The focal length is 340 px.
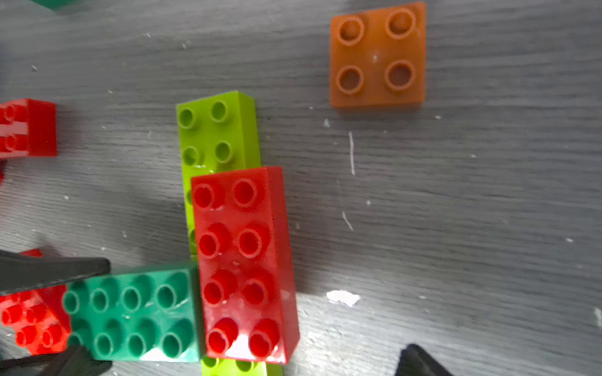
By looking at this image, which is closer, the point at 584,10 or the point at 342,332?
the point at 584,10

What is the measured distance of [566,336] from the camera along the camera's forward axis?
0.133 meters

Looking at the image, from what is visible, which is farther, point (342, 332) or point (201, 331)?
point (342, 332)

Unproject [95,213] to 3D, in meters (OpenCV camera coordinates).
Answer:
(-0.124, 0.014, 0.190)

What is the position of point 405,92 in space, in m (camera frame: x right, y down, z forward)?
(0.035, -0.031, 0.122)

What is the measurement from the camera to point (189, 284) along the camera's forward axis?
129 millimetres

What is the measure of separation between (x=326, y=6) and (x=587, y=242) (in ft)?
0.402

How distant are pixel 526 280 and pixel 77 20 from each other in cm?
25.2

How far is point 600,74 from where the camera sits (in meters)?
0.126

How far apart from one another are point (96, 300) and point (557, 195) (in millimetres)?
171

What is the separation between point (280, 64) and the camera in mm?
153

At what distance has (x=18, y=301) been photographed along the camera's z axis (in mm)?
181

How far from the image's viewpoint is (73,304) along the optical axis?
132 millimetres

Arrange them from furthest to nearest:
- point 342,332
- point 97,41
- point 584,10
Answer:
point 97,41 > point 342,332 > point 584,10

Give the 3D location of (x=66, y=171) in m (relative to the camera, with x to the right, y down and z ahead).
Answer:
(-0.147, -0.009, 0.195)

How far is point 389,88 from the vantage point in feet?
0.400

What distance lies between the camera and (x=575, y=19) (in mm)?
126

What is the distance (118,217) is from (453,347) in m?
0.172

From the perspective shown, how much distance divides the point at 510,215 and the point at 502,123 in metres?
0.031

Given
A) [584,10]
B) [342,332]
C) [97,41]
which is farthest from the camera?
[97,41]

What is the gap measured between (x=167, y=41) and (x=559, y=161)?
0.569ft

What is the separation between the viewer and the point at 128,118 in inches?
7.04
